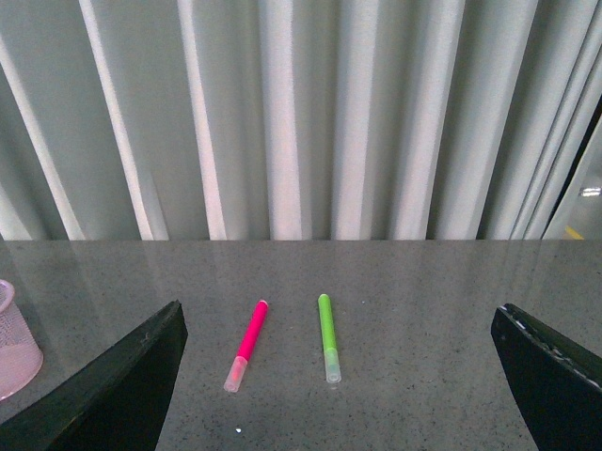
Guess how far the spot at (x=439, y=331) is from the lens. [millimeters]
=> 468 millimeters.
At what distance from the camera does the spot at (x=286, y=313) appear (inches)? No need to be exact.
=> 20 inches.
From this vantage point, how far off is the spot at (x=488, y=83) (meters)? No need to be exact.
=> 0.53 meters.
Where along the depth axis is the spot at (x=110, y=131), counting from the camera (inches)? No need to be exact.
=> 24 inches.
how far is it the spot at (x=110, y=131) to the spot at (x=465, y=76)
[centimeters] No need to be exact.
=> 56 centimeters.
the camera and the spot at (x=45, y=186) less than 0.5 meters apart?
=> No.
